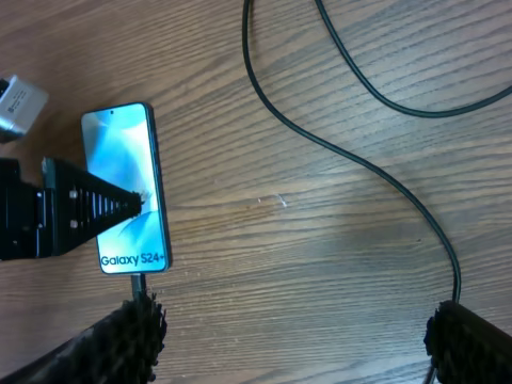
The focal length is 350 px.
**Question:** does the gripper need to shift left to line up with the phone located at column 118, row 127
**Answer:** yes

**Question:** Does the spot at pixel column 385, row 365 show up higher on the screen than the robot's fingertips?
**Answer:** no

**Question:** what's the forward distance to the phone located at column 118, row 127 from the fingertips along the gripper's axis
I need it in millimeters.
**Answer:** 242

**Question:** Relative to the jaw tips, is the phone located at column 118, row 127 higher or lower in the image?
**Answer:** higher

